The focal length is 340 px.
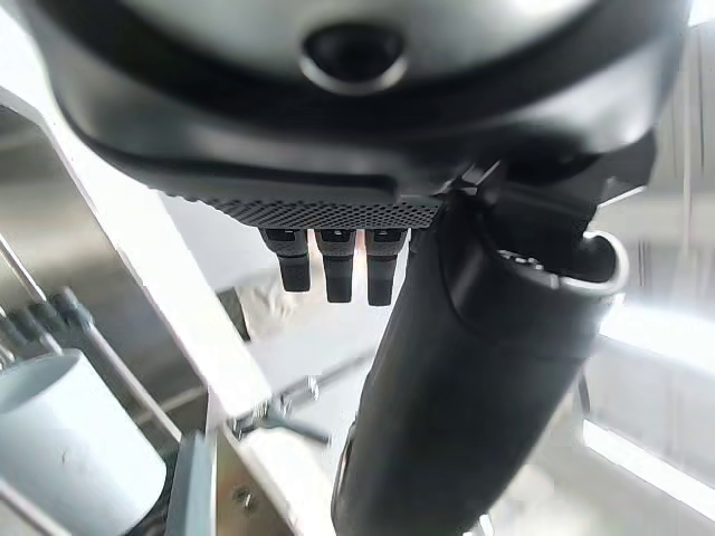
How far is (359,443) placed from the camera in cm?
9.1

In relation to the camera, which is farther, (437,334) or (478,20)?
(437,334)

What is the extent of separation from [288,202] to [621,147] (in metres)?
0.063

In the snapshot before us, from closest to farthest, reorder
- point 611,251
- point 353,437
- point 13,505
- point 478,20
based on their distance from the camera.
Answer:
point 478,20 → point 611,251 → point 353,437 → point 13,505

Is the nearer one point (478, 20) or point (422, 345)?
point (478, 20)

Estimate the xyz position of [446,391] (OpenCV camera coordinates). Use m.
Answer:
(0.015, 0.023, 0.071)

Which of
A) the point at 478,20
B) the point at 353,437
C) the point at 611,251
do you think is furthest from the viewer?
the point at 353,437

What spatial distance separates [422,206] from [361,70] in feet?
0.118

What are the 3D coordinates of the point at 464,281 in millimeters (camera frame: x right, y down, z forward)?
(17, 0, 63)

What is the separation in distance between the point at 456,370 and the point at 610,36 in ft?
0.189

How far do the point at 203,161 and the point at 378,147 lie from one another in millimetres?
30

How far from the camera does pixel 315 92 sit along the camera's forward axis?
5.1cm

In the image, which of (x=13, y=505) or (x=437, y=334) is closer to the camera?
(x=437, y=334)

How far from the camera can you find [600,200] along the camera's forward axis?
0.187 ft

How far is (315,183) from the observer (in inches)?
2.42

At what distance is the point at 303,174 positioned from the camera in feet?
0.194

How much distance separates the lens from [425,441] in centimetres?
7.7

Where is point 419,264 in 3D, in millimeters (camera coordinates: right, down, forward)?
(10, -4, 71)

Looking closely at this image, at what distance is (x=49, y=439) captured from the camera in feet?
0.617

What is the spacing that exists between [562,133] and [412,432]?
0.217 ft

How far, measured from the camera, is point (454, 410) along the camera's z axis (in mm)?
72

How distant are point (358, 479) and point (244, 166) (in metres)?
0.083

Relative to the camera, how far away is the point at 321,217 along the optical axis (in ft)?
0.292
